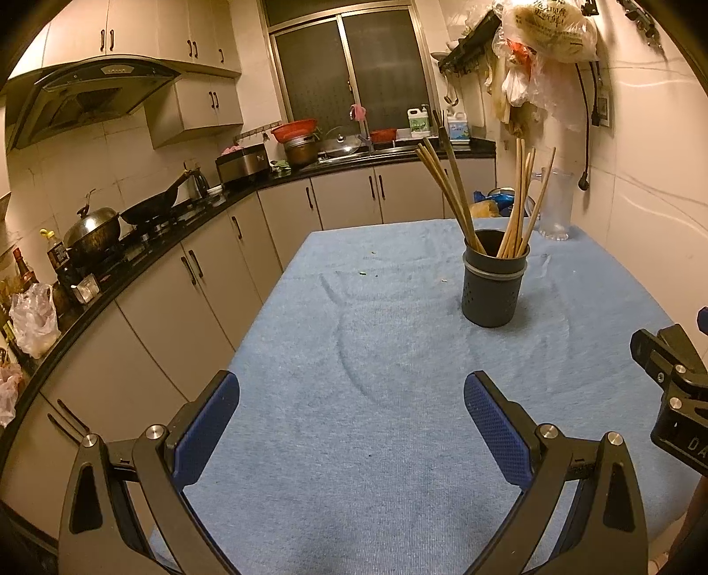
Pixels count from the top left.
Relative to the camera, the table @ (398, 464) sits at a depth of 197 mm.
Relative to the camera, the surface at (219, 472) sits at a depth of 200 mm.
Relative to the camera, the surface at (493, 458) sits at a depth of 179 mm.
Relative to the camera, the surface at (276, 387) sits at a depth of 290 mm.
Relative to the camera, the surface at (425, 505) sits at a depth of 160 mm.
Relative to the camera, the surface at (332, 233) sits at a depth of 661 mm.
